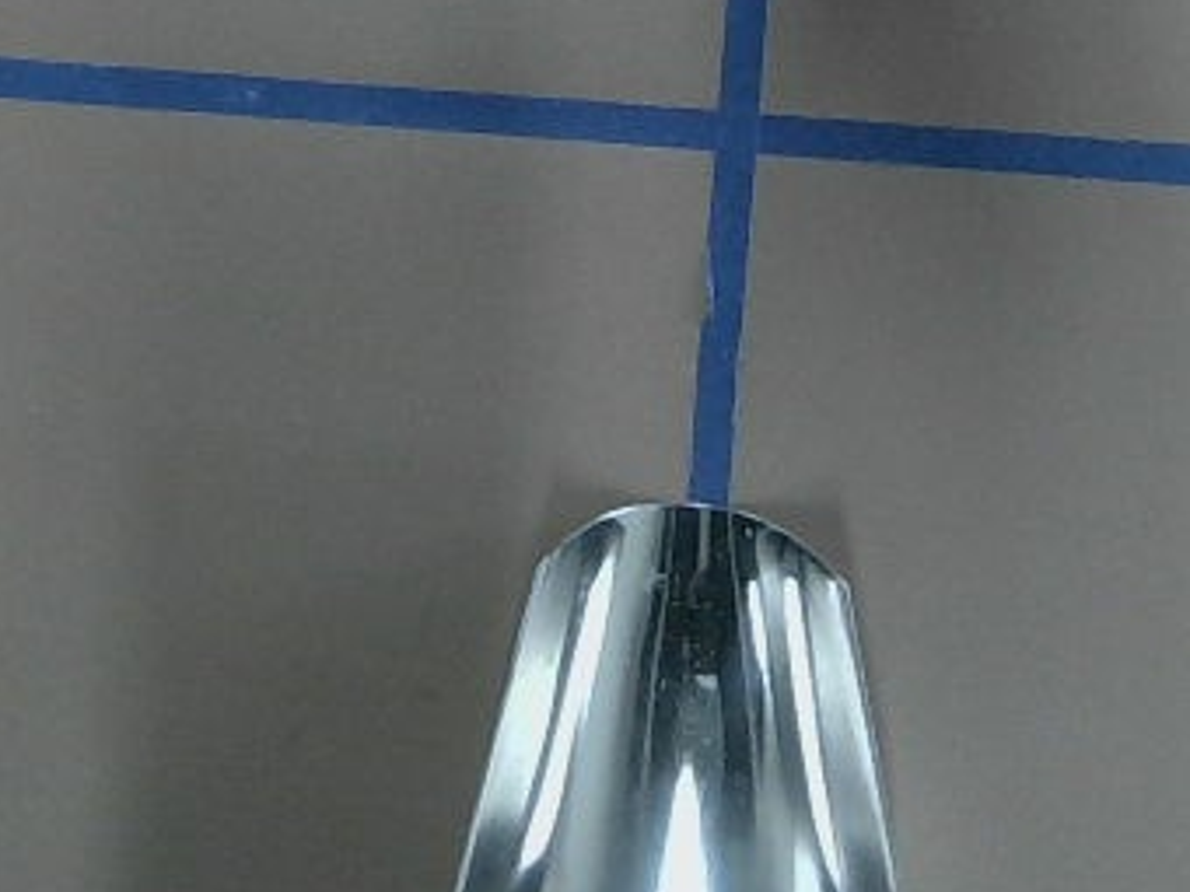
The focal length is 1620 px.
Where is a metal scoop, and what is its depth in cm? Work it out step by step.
Position in the image: (680, 858)
Edges: (484, 788), (880, 788)
Size in pixels = 880 - 484 = 396 px
Physical size ≈ 8.8 cm
Distance = focal length * physical size / size in pixels = 1620 * 8.8 / 396 = 36.0 cm
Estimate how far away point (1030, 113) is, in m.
0.39
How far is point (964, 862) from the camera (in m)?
0.38
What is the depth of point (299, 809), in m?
0.38
